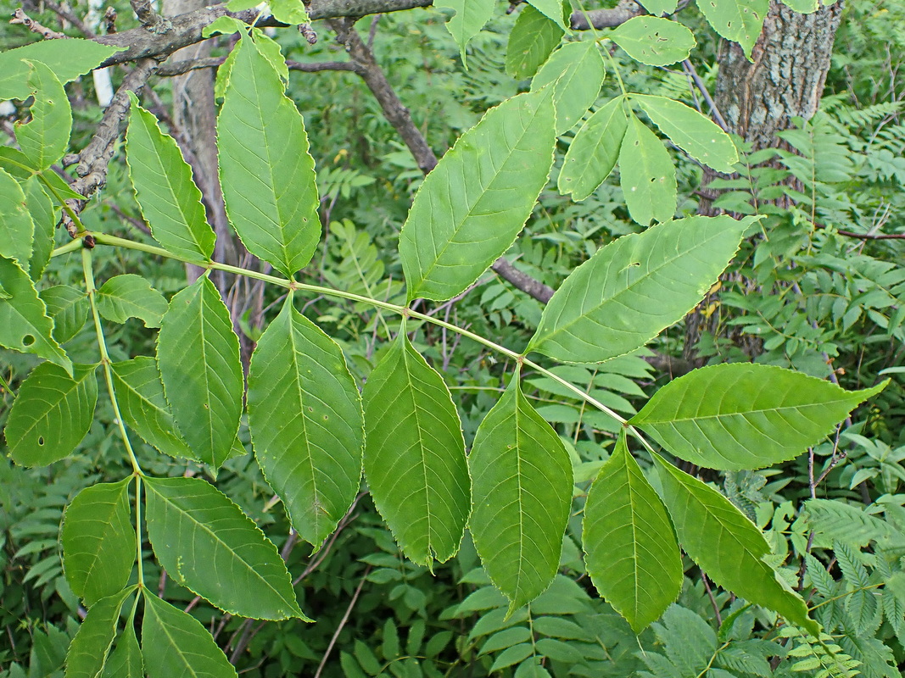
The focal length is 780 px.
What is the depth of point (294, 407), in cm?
30.8
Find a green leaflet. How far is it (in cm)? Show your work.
Pixel: (745, 415)
Edge pixels: (629, 422), (888, 382)
Size in pixels = √((888 − 629)² + (422 − 382)²) = 262 px
Physical size ≈ 10.0 cm
Distance = focal length × physical size / size in pixels = 780 × 10.0 / 262 = 29.8 cm
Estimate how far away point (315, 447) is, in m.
0.305
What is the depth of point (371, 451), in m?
0.312
